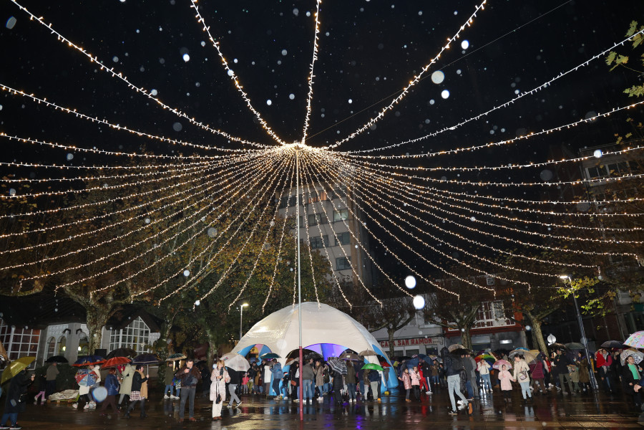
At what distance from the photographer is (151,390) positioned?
2544cm

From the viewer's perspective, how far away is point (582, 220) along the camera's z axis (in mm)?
23641

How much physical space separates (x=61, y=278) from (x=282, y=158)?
12.6m

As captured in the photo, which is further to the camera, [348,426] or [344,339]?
[344,339]

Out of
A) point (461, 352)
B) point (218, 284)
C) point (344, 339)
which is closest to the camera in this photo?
point (461, 352)

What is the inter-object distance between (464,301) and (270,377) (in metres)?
20.8

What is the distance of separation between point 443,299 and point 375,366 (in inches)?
866

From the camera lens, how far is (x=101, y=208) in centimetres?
2283

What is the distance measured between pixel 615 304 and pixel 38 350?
127ft

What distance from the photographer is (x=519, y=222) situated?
2744cm

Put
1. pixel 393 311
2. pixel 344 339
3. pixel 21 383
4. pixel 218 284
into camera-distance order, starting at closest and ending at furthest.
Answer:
pixel 21 383
pixel 344 339
pixel 218 284
pixel 393 311

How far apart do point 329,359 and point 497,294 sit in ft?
73.4

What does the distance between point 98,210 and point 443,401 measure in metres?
19.4

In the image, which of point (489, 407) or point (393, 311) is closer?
point (489, 407)

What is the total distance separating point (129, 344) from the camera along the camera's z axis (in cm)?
2769

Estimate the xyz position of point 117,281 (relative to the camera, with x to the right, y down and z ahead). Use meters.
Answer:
(-10.11, 3.27, 20.83)

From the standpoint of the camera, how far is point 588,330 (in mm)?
38062

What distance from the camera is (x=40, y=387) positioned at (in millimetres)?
17953

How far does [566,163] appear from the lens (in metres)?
36.5

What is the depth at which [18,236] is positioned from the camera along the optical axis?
691 inches

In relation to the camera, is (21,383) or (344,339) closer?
(21,383)

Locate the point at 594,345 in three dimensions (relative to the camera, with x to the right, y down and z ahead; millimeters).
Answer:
(22556, 10818, 34875)

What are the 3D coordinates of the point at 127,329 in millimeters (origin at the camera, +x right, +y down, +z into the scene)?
(-12803, 7494, 27641)
